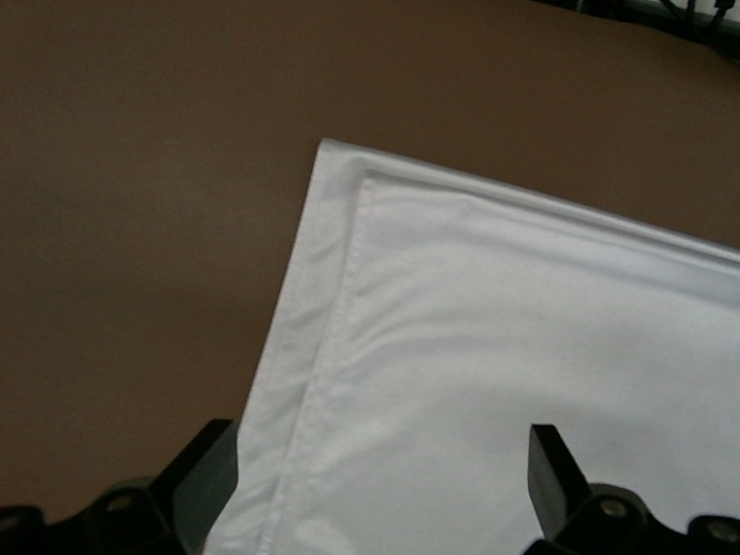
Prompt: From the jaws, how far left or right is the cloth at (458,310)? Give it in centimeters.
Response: right 4.4 cm

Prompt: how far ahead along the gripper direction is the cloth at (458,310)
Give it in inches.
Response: 9.0 in

